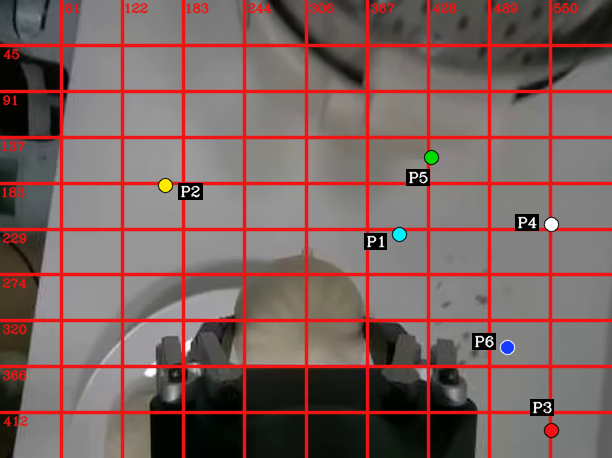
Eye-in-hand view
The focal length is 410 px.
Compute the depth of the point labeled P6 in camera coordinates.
About 44.9 centimetres.
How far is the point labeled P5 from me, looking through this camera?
About 43.8 centimetres.
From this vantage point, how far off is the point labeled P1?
About 43.0 centimetres.
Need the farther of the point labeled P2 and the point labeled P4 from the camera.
The point labeled P4.
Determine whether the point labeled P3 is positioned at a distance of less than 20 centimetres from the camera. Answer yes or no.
No.
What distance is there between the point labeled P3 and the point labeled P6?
About 10.5 centimetres.
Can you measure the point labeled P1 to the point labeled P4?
About 17.3 centimetres.
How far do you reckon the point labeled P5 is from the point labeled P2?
About 27.6 centimetres.
